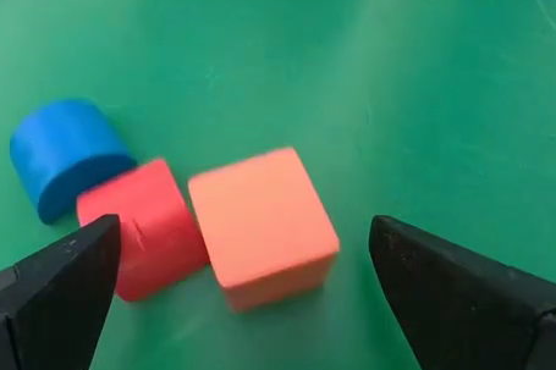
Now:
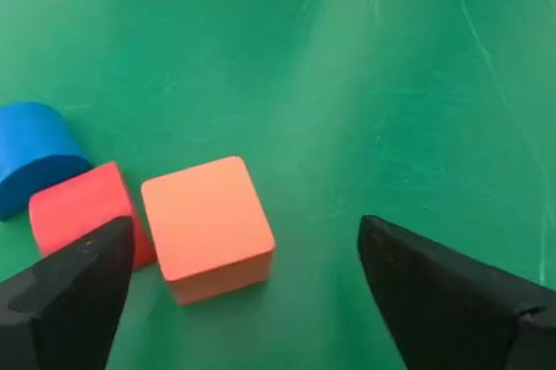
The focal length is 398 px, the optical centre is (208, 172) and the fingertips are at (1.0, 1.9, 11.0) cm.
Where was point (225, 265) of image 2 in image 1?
[283, 269]
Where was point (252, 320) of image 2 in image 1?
[306, 328]
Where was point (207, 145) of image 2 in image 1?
[256, 139]
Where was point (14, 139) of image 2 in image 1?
[56, 139]
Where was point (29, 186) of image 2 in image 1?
[76, 187]
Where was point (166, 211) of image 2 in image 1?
[217, 211]
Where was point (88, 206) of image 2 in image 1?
[137, 207]
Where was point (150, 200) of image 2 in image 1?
[199, 199]
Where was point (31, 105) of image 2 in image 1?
[72, 102]
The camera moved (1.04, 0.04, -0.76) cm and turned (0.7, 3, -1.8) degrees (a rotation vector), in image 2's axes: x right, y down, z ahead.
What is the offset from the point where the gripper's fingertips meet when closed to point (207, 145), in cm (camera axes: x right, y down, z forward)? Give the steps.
Match in image 1: (256, 139)
Lens distortion: small
Without the rotation = (256, 139) rotated by (-0.7, -3, 1.8) degrees = (236, 145)
Disparity in x = 236 − 207 = 29 px
Pixels from centre = 236 − 208 = 28 px
Depth = (focal length × move right − pixels from centre × move ahead) / disparity = (398 × 1.04 − 28 × (-0.76)) / 29 = (413.92 − (-21.28)) / 29 = 435.2 / 29 = 15.0 cm
Right of the camera = (x − centre x) × depth / focal length = (207 − 208) × 15.0 / 398 = 0.0 cm
Down from the camera = (y − centre y) × depth / focal length = (145 − 172) × 15.0 / 398 = -1.0 cm
From the fingertips = (right, down, depth) − fingertips = (0.0, -1.0, 15.0) − (1.0, 1.9, 11.0) = (-1.0, -2.9, 4.0) cm
Would closing now pinch that exact spot? no
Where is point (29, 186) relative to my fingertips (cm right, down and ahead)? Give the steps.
Match in image 1: (76, 187)
Lens distortion: small
Without the rotation = (76, 187) rotated by (-0.7, -3, 1.8) degrees = (52, 188)
Disparity in x = 52 − 29 = 23 px
Pixels from centre = 52 − 208 = -156 px
Depth = (focal length × move right − pixels from centre × move ahead) / disparity = (398 × 1.04 − (-156) × (-0.76)) / 23 = (413.92 − 118.56) / 23 = 295.36 / 23 = 12.8 cm
Right of the camera = (x − centre x) × depth / focal length = (29 − 208) × 12.8 / 398 = -5.8 cm
Down from the camera = (y − centre y) × depth / focal length = (186 − 172) × 12.8 / 398 = 0.5 cm
From the fingertips = (right, down, depth) − fingertips = (-5.8, 0.5, 12.8) − (1.0, 1.9, 11.0) = (-6.8, -1.4, 1.8) cm
Would closing now pinch that exact spot? no
